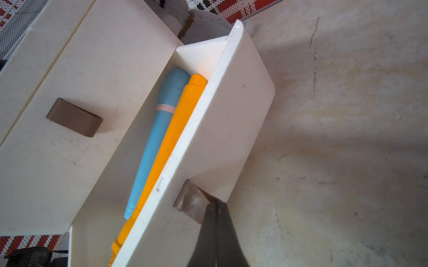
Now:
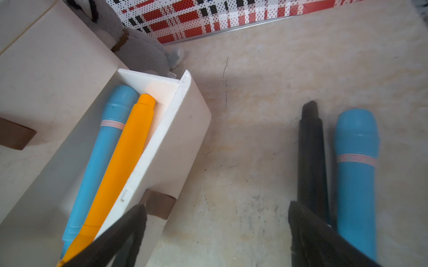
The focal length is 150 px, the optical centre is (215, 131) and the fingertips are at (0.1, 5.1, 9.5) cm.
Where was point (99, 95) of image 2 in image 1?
[157, 81]
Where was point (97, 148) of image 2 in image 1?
[152, 135]
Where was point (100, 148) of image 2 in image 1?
[154, 135]
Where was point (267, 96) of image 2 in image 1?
[405, 67]
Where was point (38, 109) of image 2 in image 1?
[103, 96]
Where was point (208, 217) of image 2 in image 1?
[281, 248]
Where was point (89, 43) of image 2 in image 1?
[145, 20]
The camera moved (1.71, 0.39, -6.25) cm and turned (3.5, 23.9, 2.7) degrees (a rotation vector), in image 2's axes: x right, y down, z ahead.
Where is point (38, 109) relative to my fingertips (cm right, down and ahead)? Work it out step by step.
In image 1: (103, 96)
Lens distortion: small
Without the rotation = (103, 96) rotated by (-3.5, -23.9, -2.7) degrees = (-51, 97)
Shift in x = -51 − 38 = -89 px
Pixels from centre = -51 − 215 = -266 px
Depth = (focal length × move right − pixels from centre × move ahead) / shift = (150 × 1.71 − (-266) × (-6.25)) / (-89) = (256.5 − 1662.5) / (-89) = -1406 / (-89) = 15.8 cm
Right of the camera = (x − centre x) × depth / focal length = (38 − 215) × 15.8 / 150 = -18.6 cm
Down from the camera = (y − centre y) × depth / focal length = (109 − 131) × 15.8 / 150 = -2.3 cm
Offset = (right, down, depth) − fingertips = (-18.6, -2.3, 15.8) − (0.1, 5.1, 9.5) = (-18.7, -7.4, 6.3) cm
Between the fingers? no
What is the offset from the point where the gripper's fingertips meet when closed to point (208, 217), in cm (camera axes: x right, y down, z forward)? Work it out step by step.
In image 1: (281, 248)
Lens distortion: small
Without the rotation = (281, 248) rotated by (-3.5, -23.9, -2.7) degrees = (221, 250)
Shift in y = 250 − 217 = 33 px
Pixels from centre = 250 − 131 = 119 px
Depth = (focal length × move down − pixels from centre × move ahead) / shift = (150 × 0.39 − 119 × (-6.25)) / 33 = (58.5 − (-743.75)) / 33 = 802.25 / 33 = 24.3 cm
Right of the camera ≈ -1.1 cm
Down from the camera ≈ 13.0 cm
Offset = (right, down, depth) − fingertips = (-1.1, 13.0, 24.3) − (0.1, 5.1, 9.5) = (-1.2, 7.9, 14.8) cm
Between the fingers? no
